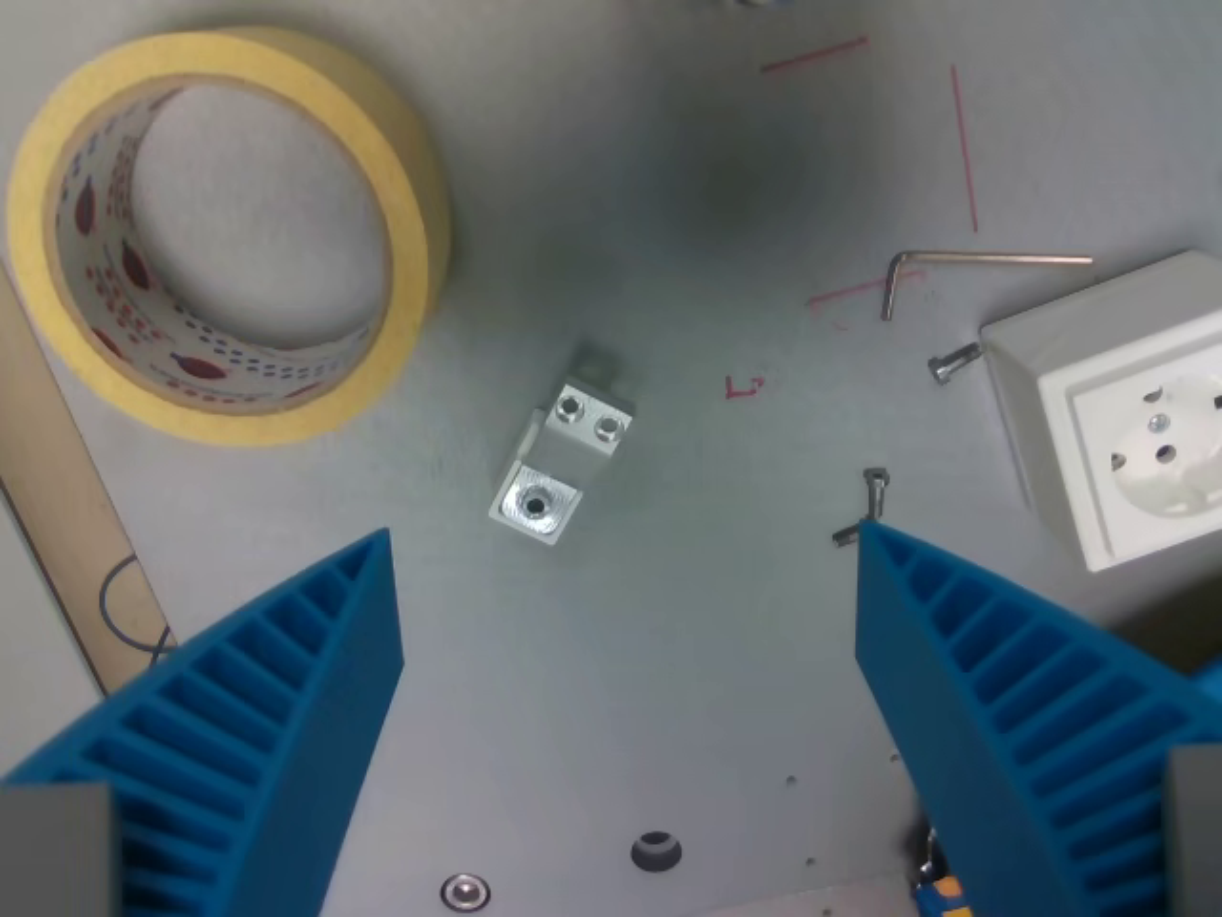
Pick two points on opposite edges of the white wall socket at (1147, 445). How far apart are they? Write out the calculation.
Physical size ≈ 7.4 cm
Endpoints: (1094, 287), (1179, 541)
Size in the image = √((1179 − 1094)² + (541 − 287)²) = 268 px
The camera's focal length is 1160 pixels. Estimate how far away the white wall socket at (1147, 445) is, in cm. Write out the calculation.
Distance = focal length × physical size ÷ size in the image = 1160 × 7.4 ÷ 268 = 32.0 cm
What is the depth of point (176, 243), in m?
0.33
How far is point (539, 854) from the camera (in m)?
0.42
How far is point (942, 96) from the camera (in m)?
0.32
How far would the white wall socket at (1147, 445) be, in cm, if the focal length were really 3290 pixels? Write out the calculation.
Distance = focal length × physical size ÷ size in the image = 3290 × 7.4 ÷ 268 = 90.8 cm
